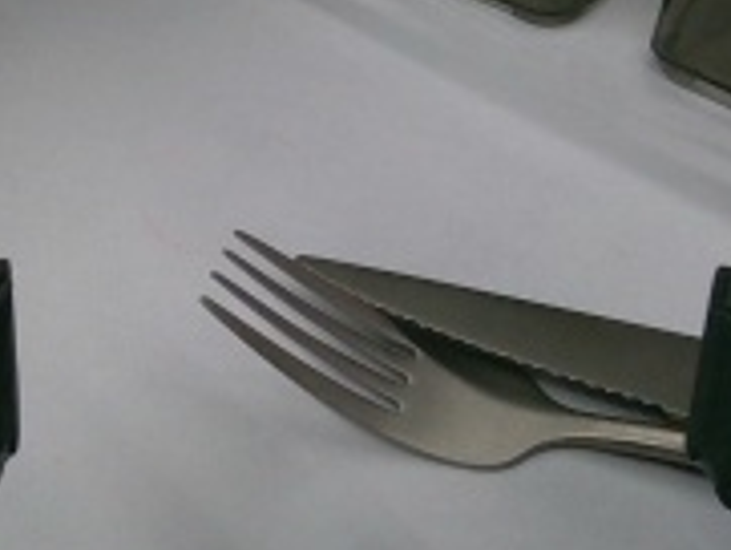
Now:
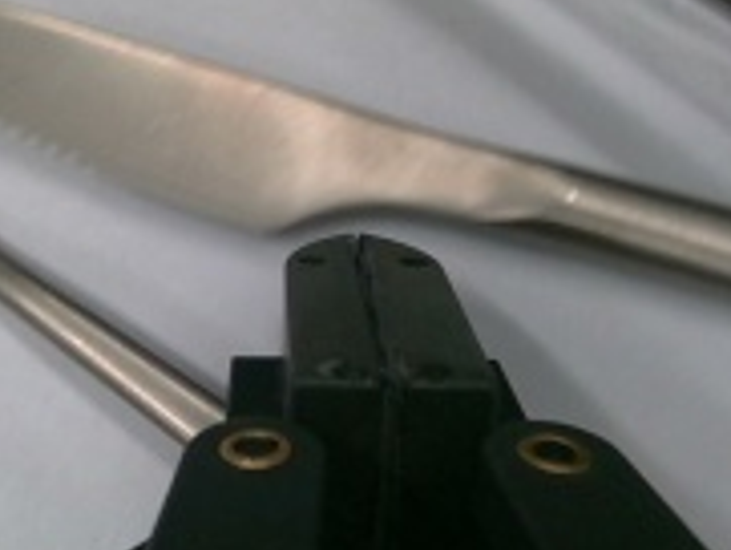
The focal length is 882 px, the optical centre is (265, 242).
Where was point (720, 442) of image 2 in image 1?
out of view
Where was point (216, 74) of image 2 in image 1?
hidden
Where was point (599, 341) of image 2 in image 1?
out of view
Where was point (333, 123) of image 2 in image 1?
out of view
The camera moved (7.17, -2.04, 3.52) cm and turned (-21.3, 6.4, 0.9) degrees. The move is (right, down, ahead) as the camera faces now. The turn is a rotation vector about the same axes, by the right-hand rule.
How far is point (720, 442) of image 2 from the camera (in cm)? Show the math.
In image 1: out of view, so can't triangulate
Estimated depth ≈ 10.6 cm
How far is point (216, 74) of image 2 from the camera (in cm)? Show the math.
In image 1: hidden, so can't triangulate
Estimated depth ≈ 12.6 cm
